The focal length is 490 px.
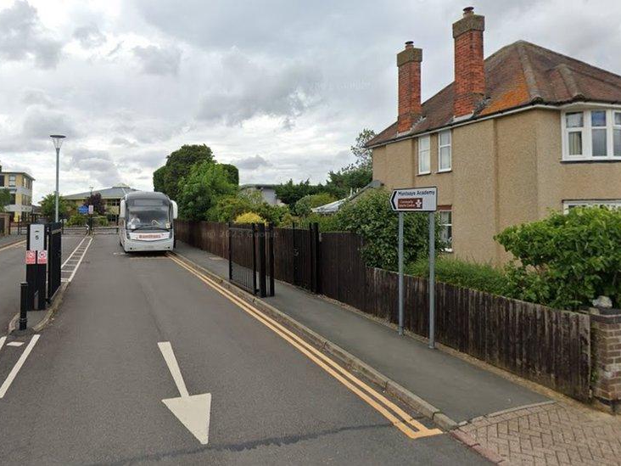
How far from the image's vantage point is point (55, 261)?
42.9 feet

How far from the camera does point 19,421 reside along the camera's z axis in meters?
5.27

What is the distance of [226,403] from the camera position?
5738 mm

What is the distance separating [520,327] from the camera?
21.1 feet

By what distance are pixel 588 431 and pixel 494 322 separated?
2175 mm

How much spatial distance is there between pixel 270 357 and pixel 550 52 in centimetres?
1848

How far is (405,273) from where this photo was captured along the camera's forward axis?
9.79 metres

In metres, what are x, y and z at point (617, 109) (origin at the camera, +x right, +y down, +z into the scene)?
(9.58, -3.87, 15.15)

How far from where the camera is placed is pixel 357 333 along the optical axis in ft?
29.6

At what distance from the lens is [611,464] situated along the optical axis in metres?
4.26

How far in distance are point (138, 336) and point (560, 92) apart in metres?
14.2

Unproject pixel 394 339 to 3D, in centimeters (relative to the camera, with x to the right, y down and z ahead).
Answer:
(147, 186, 854)

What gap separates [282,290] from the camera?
1416cm

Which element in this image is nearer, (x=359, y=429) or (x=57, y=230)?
(x=359, y=429)

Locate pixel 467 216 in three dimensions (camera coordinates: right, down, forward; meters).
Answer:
(5.71, -0.62, 17.85)

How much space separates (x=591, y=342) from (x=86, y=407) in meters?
5.77

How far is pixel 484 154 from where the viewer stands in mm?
16904

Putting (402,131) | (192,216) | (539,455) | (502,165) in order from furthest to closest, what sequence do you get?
1. (192,216)
2. (402,131)
3. (502,165)
4. (539,455)

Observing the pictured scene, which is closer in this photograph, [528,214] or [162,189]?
[528,214]

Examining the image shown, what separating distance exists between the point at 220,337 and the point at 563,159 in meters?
12.3

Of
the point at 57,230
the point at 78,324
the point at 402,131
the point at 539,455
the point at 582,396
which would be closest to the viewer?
the point at 539,455

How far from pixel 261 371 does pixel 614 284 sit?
15.4ft

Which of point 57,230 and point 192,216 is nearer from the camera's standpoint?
point 57,230
